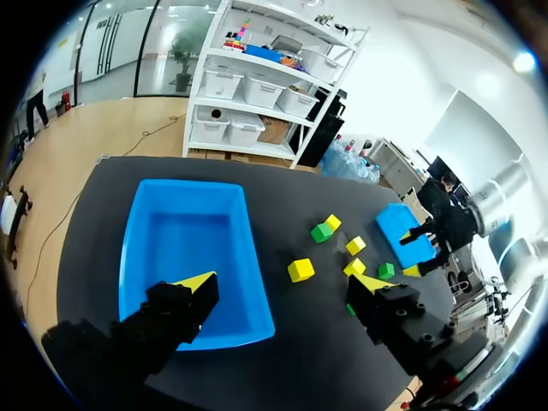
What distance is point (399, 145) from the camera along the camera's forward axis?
9.303 ft

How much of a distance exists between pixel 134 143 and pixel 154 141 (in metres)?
0.215

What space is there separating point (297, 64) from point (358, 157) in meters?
1.201

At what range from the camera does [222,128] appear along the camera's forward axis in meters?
1.312

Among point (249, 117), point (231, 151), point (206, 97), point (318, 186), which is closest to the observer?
point (318, 186)

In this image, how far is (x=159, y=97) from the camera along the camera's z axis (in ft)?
6.248

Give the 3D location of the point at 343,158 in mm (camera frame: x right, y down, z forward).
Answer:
(650, -536, 1781)

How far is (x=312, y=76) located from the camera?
1.154 metres

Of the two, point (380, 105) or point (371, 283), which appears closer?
point (371, 283)

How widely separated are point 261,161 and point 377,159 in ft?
7.505

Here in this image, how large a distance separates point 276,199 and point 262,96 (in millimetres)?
1170

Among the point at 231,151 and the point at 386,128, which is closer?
the point at 231,151

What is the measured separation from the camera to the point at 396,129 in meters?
2.525

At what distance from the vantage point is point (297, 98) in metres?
1.273

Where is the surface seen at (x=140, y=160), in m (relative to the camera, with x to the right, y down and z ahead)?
(-0.318, -0.110, 0.303)

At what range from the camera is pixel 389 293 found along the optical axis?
0.067 metres

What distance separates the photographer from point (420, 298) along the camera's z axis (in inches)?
15.26

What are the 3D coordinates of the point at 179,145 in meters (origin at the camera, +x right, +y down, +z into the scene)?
(-0.970, -0.599, 1.428)

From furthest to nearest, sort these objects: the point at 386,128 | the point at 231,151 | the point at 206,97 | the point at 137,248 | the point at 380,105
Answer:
the point at 386,128, the point at 380,105, the point at 231,151, the point at 206,97, the point at 137,248

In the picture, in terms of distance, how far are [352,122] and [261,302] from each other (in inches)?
107.46

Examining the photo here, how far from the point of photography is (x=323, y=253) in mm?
358

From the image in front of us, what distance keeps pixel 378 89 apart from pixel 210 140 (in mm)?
2348

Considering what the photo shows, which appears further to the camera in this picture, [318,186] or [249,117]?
[249,117]
